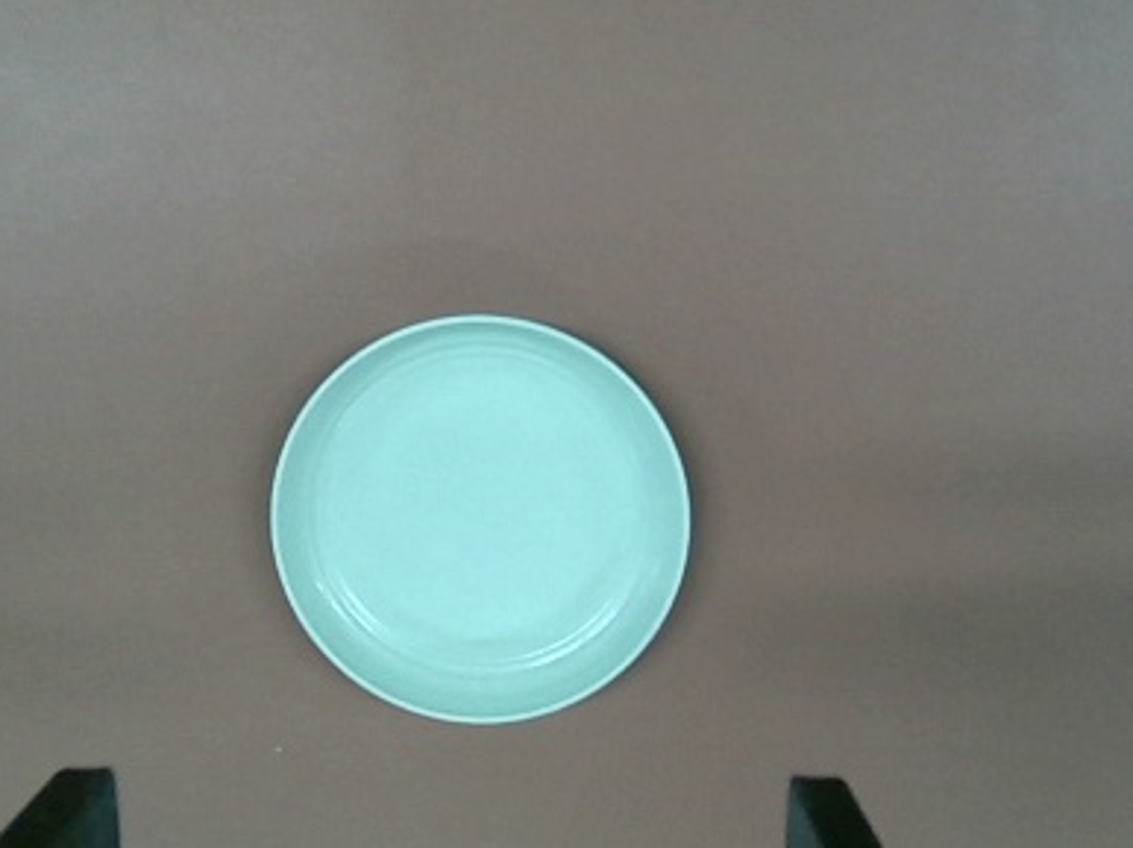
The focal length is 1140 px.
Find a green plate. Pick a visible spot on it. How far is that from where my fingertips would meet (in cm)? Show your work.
Where the fingertips would meet: pixel (463, 802), depth ≈ 16.4 cm
Green plate: pixel (482, 485), depth ≈ 55.6 cm
Forward = object depth - fingertip depth = 55.6 - 16.4 = 39.2 cm
Right of the fingertips ≈ -1.6 cm
Down from the fingertips ≈ -1.3 cm
Total distance = sqrt(forward^2 + right^2 + down^2) = sqrt(39.2^2 + (-1.6)^2 + (-1.3)^2) = 39.3 cm
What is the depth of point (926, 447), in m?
0.550
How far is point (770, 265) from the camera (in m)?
0.540
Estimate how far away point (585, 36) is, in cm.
52.8
